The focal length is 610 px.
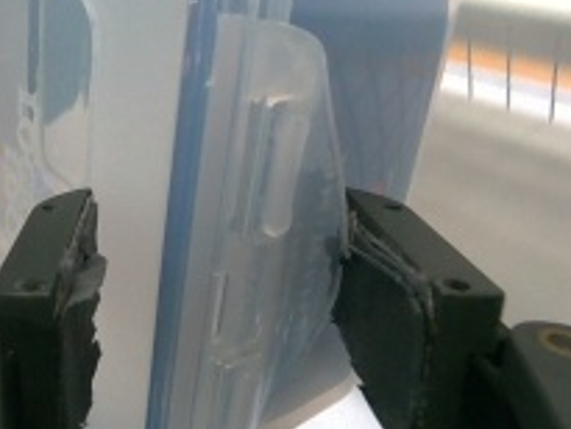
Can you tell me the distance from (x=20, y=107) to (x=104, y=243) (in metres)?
0.060

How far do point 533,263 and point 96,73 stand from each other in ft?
0.927

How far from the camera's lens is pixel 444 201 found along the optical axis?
37.1cm

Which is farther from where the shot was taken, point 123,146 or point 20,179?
point 20,179

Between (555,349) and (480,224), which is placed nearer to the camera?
(555,349)

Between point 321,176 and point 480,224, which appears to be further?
point 480,224

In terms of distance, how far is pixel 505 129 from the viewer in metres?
0.395

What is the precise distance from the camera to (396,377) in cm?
8.5

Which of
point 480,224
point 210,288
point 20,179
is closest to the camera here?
point 210,288

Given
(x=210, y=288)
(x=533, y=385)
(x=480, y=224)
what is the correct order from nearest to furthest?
(x=533, y=385)
(x=210, y=288)
(x=480, y=224)

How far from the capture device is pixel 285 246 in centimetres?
9.5

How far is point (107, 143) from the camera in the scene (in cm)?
10.1

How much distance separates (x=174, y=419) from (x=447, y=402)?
40 millimetres

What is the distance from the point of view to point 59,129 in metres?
0.121

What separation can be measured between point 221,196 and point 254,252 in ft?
0.037

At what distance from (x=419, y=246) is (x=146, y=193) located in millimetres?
40

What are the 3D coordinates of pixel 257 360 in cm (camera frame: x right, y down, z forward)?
(-0.5, 2.4, 10.2)

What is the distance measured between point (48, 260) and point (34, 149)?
0.251ft

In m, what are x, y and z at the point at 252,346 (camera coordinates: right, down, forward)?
(-0.006, 0.021, 0.099)

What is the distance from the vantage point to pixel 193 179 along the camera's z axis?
0.270 feet

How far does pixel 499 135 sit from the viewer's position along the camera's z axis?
395 mm

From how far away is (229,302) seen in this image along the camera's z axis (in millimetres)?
92

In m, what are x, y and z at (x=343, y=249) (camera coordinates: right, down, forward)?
(0.009, 0.006, 0.104)
